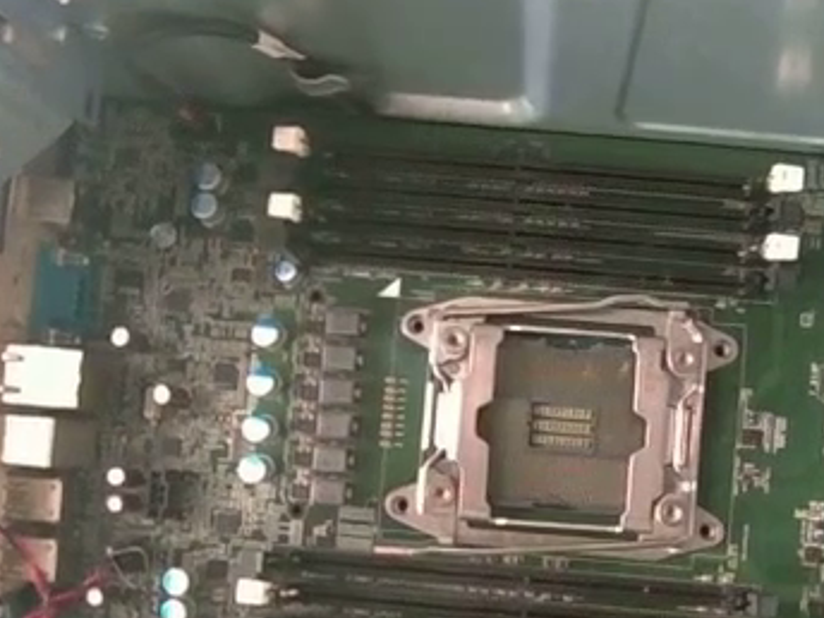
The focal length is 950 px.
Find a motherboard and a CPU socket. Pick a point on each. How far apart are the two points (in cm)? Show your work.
Motherboard: at (511, 439), depth ≈ 28.9 cm
CPU socket: at (559, 406), depth ≈ 28.9 cm
Gap across the image ≈ 1.8 cm
Depth gap = 28.9 - 28.9 = 0.0 cm
Distance = sqrt(gap across the image^2 + depth gap^2) = sqrt(1.8^2 + 0.0^2) = 1.8 cm
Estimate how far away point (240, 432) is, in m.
0.294
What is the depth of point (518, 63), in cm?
25.4
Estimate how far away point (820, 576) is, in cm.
28.9
